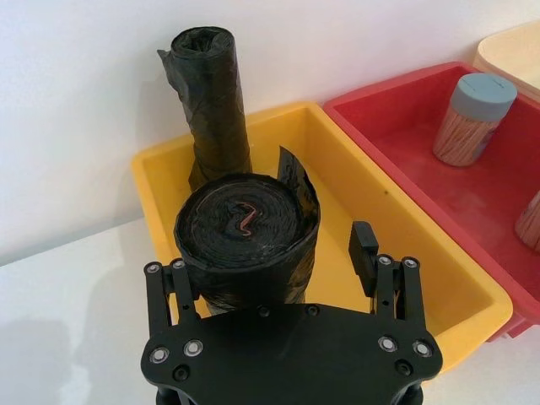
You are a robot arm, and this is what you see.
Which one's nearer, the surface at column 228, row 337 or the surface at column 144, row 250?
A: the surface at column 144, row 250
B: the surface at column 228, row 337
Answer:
B
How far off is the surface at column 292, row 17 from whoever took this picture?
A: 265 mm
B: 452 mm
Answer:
A
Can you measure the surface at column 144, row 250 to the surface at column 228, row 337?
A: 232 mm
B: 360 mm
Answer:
A
